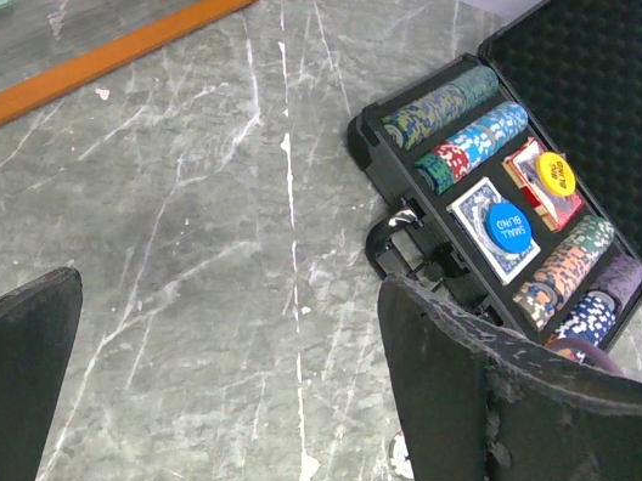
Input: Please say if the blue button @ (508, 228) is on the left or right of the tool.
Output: right
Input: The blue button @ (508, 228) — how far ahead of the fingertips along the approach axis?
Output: ~22.0 centimeters
